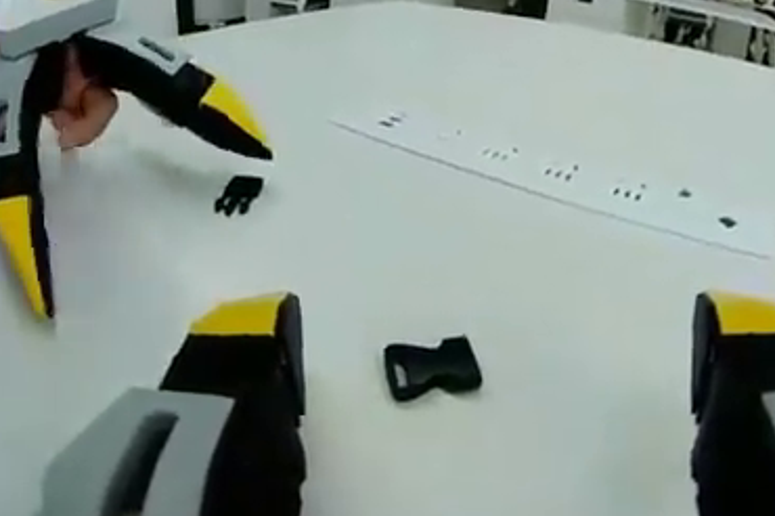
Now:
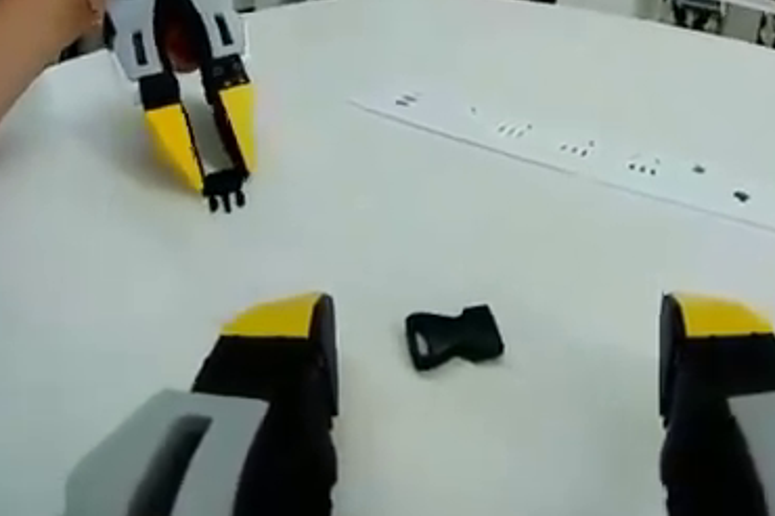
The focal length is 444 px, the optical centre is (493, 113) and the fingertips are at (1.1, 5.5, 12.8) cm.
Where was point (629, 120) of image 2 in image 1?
[613, 143]
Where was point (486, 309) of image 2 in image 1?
[465, 340]
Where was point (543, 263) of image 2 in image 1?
[525, 292]
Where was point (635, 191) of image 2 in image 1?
[620, 218]
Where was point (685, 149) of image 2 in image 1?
[670, 174]
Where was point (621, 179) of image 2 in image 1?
[605, 205]
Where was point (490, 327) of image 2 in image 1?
[468, 359]
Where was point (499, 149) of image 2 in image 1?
[485, 174]
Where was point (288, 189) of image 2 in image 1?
[269, 214]
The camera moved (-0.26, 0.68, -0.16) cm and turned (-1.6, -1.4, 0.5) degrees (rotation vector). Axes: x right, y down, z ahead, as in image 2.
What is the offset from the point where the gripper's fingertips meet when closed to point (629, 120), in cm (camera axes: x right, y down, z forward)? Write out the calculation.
In image 1: (613, 143)
Lens distortion: small
Without the rotation = (613, 143) rotated by (1.6, 1.4, -0.5) degrees = (625, 130)
Shift in y = 130 − 120 = 10 px
Pixels from centre = 130 − 113 = 17 px
Depth = (focal length × move down − pixels from centre × move ahead) ÷ shift = (444 × 0.68 − 17 × (-0.16)) ÷ 10 = (301.92 − (-2.72)) ÷ 10 = 304.64 ÷ 10 = 30.5 cm
Right of the camera ≈ 9.6 cm
Down from the camera ≈ 0.5 cm
Offset = (right, down, depth) − fingertips = (9.6, 0.5, 30.5) − (1.1, 5.5, 12.8) = (8.5, -5.0, 17.7) cm
Would the fingertips close on that exact spot? no
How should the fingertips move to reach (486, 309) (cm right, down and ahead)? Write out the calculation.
In image 1: (465, 340)
Lens distortion: too large to triangulate
Depth by eye ≈ 13.6 cm
Right of the camera ≈ -0.2 cm
Down from the camera ≈ 6.4 cm
Offset = (right, down, depth) − fingertips = (-0.2, 6.4, 13.6) − (1.1, 5.5, 12.8) = (-1.3, 0.9, 0.8) cm
Would the fingertips close on that exact spot? maybe
